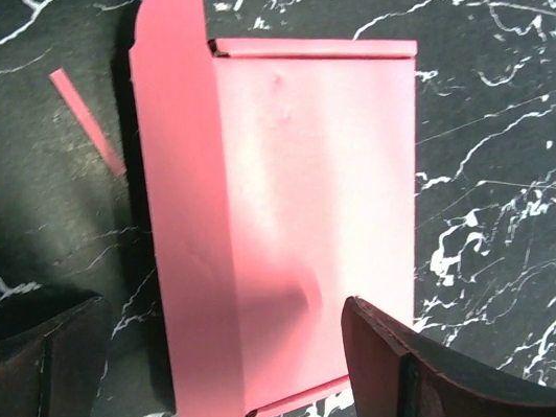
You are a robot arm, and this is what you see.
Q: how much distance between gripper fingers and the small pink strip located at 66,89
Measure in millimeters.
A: roughly 82 mm
